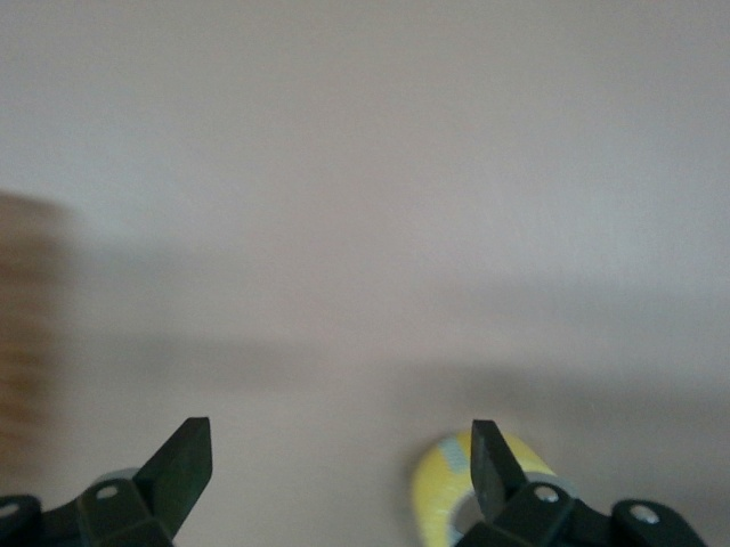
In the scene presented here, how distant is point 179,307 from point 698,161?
0.418 m

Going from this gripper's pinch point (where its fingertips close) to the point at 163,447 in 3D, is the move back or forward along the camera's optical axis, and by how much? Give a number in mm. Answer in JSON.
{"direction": "back", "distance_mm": 38}

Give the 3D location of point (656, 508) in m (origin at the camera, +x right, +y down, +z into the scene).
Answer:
(0.063, 0.050, 0.095)

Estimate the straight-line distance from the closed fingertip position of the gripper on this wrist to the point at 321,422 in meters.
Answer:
0.187

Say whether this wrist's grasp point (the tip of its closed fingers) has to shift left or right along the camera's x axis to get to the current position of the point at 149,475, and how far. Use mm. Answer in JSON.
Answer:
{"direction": "left", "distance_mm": 47}

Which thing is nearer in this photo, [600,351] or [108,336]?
[108,336]

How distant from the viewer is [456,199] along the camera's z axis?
33.7 cm

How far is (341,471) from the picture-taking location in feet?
1.138

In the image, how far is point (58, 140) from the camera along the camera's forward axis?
1.039 feet

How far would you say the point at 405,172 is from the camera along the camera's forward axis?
13.12 inches

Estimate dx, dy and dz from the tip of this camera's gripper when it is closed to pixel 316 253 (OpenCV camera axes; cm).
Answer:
(-2.9, -8.1, 16.9)

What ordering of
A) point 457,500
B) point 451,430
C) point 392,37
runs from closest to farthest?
point 457,500 < point 392,37 < point 451,430

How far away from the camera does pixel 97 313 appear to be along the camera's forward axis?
32.6 cm

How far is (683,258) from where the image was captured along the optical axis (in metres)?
0.350

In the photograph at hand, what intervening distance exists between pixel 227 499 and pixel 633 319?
35.2 centimetres

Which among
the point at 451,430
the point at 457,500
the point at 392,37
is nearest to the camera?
the point at 457,500

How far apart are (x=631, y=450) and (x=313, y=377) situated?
0.877 ft

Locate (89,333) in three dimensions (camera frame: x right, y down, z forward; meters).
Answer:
(-0.208, 0.041, 0.327)

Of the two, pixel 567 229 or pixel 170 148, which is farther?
pixel 567 229

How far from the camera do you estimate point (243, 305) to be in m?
0.333

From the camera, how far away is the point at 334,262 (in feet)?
1.099

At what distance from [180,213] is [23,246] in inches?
4.51

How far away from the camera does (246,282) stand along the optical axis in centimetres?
33.2

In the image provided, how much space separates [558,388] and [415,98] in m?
0.252

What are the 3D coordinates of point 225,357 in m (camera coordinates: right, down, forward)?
(-0.109, 0.060, 0.335)

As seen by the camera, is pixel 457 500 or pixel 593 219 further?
pixel 593 219

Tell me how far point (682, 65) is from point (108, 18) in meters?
0.430
